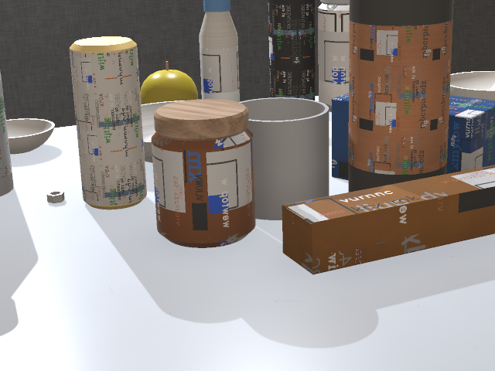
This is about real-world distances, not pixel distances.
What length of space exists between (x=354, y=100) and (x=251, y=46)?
10.647ft

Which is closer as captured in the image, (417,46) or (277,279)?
(277,279)

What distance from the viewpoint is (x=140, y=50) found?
12.053ft

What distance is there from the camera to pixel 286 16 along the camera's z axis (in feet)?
3.316

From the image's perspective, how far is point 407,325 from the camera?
20.74 inches

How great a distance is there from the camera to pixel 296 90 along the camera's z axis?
1.036 metres

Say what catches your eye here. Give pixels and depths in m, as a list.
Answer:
- mug (288,152): 0.685 m
- bottle (219,52): 0.996 m

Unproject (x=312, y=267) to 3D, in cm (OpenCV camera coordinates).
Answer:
(4.3, 5.5, 59.8)

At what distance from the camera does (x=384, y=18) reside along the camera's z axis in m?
0.638

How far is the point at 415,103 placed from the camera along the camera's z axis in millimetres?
654

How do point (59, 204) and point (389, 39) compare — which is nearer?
point (389, 39)

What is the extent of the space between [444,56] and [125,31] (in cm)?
308.3

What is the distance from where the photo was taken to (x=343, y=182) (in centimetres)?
78.5

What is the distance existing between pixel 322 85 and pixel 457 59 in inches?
137.36

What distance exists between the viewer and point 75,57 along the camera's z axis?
701mm

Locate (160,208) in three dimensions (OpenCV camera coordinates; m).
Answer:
(-0.063, 0.017, 0.654)

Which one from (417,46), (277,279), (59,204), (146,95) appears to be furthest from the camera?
(146,95)

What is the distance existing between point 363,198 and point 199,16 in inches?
126.00
